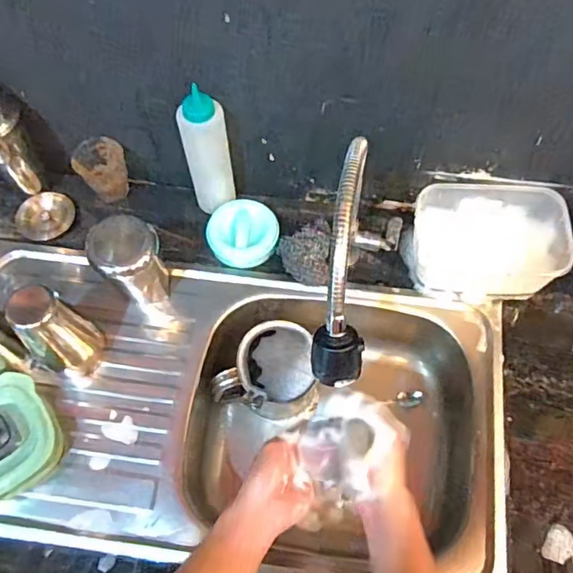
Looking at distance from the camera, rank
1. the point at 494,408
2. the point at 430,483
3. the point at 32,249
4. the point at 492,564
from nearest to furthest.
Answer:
the point at 492,564 → the point at 494,408 → the point at 430,483 → the point at 32,249

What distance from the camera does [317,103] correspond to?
68.7 cm

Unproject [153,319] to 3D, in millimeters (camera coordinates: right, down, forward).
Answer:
(-214, 55, 838)

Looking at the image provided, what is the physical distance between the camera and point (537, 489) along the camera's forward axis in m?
0.61

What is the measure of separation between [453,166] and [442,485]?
448mm

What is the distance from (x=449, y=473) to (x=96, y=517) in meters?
0.47

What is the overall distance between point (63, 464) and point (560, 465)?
0.62m

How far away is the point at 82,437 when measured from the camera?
2.142 feet

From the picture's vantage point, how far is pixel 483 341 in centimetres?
70.3

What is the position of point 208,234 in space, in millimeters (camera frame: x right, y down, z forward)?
(-113, -73, 765)

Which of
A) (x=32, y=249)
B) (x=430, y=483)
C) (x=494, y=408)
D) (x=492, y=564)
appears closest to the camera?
(x=492, y=564)

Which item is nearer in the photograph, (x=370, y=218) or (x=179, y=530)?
(x=179, y=530)

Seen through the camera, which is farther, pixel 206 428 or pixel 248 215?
pixel 248 215

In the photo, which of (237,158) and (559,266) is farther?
(237,158)

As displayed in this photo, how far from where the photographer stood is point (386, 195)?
80.9cm

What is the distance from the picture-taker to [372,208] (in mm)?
829

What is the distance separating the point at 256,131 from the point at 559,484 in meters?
0.60

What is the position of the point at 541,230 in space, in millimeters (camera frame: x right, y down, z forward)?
(361, -77, 740)

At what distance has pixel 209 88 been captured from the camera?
0.69 meters

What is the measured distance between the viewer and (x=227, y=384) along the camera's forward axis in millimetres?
699

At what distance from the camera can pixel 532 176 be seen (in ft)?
2.40

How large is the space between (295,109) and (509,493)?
1.818ft

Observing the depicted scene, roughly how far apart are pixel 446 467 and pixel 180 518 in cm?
37.2
